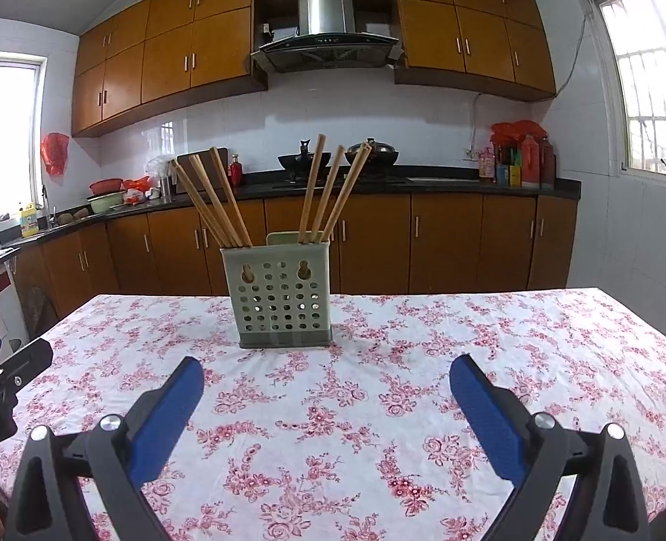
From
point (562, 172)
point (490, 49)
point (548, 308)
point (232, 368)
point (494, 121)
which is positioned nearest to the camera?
point (232, 368)

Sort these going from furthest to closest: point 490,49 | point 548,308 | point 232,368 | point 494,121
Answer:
point 494,121 → point 490,49 → point 548,308 → point 232,368

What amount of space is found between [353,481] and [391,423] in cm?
7.6

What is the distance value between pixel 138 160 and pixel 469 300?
2533 mm

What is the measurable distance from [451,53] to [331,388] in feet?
6.273

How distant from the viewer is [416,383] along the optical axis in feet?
1.017

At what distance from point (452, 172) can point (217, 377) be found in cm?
205.5

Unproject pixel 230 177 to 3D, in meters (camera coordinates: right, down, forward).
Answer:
(-0.728, -0.668, 1.964)

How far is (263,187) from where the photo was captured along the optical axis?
1620 mm

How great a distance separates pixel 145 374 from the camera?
0.319m

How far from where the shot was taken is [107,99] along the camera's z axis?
1433 millimetres

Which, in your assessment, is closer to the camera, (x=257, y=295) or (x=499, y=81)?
(x=257, y=295)

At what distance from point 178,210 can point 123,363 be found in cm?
138.7

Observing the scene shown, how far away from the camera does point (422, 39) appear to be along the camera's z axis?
132.7 centimetres

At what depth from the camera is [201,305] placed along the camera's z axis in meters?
0.510

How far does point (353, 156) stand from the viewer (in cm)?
162.7

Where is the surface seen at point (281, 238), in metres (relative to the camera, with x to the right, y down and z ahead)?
(-0.069, -0.043, 0.400)

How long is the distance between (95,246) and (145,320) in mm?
1541

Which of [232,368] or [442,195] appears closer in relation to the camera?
[232,368]

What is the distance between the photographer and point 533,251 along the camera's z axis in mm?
1513

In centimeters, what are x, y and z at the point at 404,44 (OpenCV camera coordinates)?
(42.5, -133.2, 134.9)

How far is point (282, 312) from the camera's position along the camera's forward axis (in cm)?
37.7

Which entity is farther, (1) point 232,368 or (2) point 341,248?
(2) point 341,248
